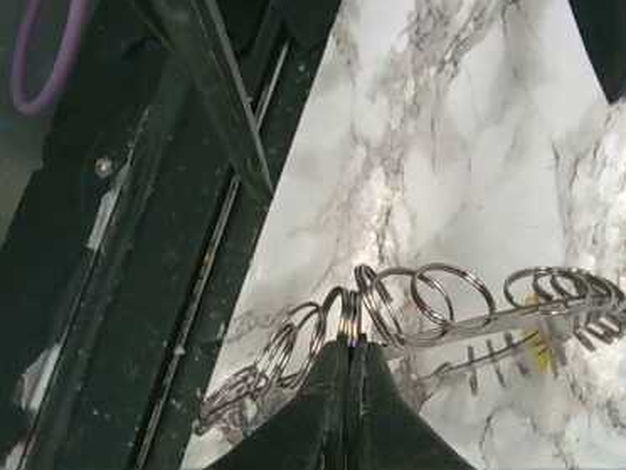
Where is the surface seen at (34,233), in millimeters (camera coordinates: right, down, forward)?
(-165, 0, 412)

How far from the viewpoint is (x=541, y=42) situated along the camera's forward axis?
14.14 inches

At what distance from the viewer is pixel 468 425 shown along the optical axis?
0.32 metres

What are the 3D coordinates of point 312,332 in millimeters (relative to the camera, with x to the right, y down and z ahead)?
(0, 52, 350)

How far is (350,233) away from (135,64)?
0.18 m

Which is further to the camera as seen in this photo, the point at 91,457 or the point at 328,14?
the point at 328,14

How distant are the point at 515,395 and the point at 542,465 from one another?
0.04m

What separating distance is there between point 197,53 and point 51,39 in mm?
370

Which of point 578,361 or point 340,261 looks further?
point 340,261

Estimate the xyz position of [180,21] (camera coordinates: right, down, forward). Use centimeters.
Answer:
(-2.3, -3.7, 12.0)

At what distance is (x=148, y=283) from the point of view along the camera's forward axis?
0.39m

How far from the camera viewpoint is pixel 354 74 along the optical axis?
1.265ft

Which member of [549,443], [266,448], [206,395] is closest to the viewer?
[266,448]

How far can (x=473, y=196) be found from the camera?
0.35 metres

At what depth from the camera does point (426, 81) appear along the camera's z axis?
0.37 meters

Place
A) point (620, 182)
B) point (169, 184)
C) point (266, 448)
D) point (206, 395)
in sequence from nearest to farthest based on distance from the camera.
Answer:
point (266, 448) < point (620, 182) < point (206, 395) < point (169, 184)

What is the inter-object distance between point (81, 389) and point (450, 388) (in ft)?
0.68

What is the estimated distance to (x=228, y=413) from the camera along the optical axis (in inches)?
13.84

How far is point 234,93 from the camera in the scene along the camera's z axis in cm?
12.8

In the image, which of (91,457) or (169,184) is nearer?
(91,457)

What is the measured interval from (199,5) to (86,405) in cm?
30.9

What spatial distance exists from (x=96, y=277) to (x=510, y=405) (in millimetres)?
242

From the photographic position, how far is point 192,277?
0.38 meters
